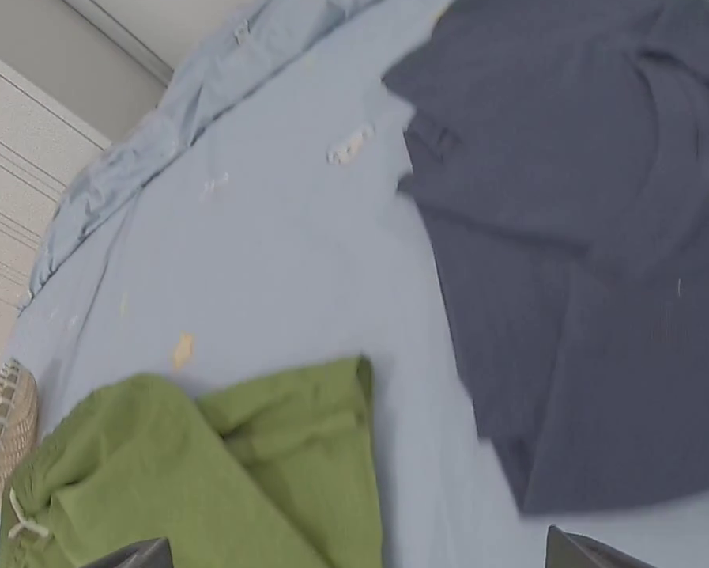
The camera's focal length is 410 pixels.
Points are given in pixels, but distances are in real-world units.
range point (94, 57) to point (614, 243): 183 cm
range point (435, 546) to point (544, 364): 9 cm
range point (497, 296) to point (624, 244): 6 cm
point (544, 364) vs point (130, 274) nearer: point (544, 364)
